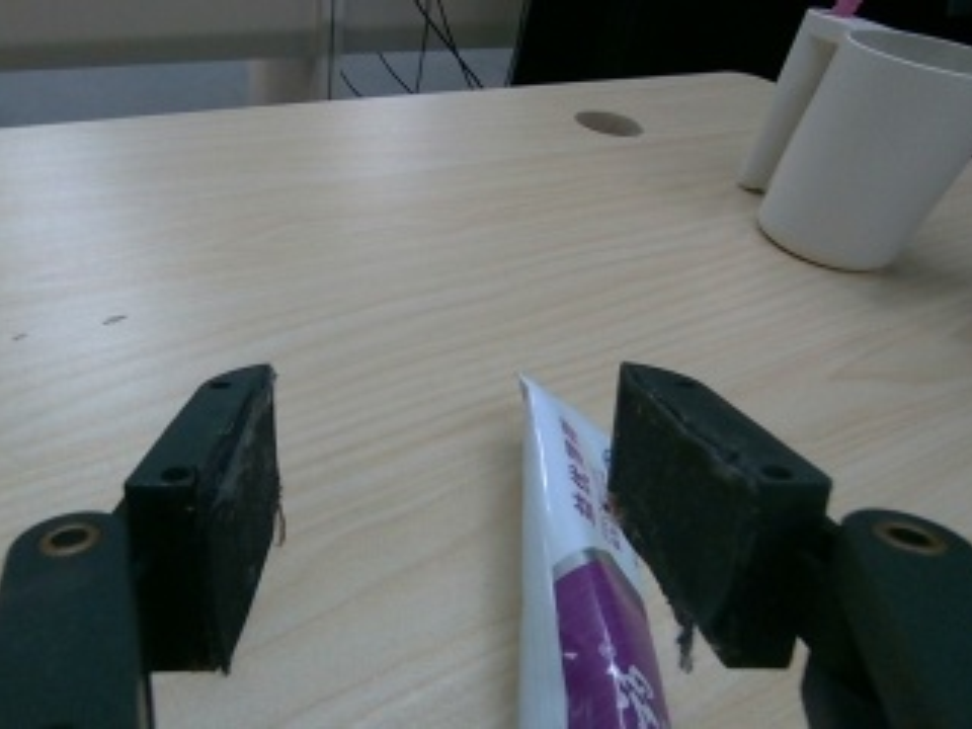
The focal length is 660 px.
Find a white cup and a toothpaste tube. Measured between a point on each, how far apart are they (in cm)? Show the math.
White cup: pixel (888, 107), depth ≈ 28.6 cm
Toothpaste tube: pixel (590, 666), depth ≈ 13.3 cm
Offset in the image plane ≈ 24.7 cm
Depth offset = 28.6 - 13.3 = 15.3 cm
Distance = √(offset in the image plane² + depth offset²) = √(24.7² + 15.3²) = 29.1 cm
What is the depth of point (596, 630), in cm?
13.9
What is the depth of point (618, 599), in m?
0.150
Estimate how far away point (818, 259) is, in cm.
33.5
